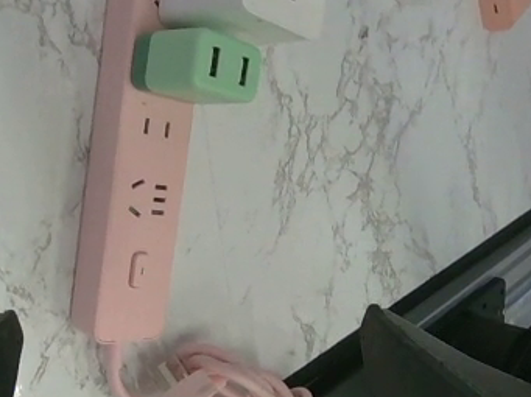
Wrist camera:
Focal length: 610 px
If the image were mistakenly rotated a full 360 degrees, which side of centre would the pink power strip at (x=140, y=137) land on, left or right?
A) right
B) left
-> B
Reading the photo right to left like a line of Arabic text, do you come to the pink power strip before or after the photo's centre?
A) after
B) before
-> A
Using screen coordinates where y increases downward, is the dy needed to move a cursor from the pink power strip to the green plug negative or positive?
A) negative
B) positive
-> A
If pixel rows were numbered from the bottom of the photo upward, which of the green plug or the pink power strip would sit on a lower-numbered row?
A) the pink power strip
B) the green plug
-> A
